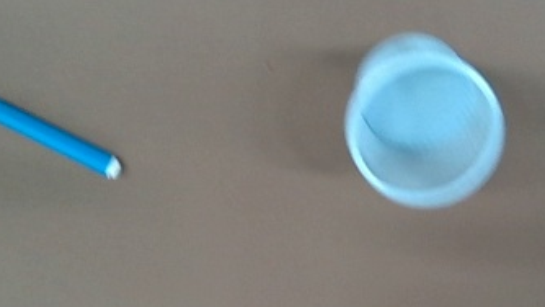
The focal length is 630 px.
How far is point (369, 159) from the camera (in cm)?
39.9
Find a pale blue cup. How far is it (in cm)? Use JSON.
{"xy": [425, 118], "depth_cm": 45.9}
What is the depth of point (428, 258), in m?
0.517
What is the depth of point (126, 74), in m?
0.452
